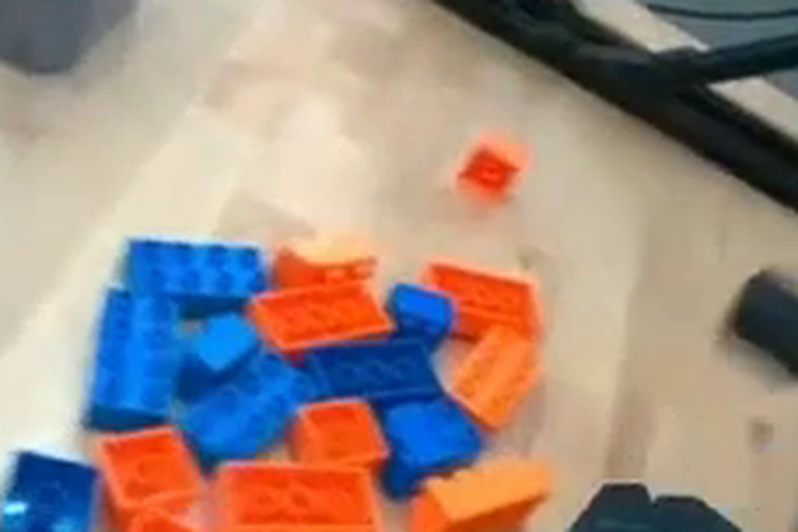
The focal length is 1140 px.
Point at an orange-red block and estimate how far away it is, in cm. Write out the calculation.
Location: (470, 505)
Endpoints: (407, 525), (550, 477)
Apparent size = √((550 − 407)² + (525 − 477)²) = 151 px
Actual size ≈ 7.1 cm
Distance = focal length × actual size / apparent size = 1140 × 7.1 / 151 = 53.6 cm
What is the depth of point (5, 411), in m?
0.456
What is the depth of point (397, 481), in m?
0.519
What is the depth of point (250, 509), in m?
0.461
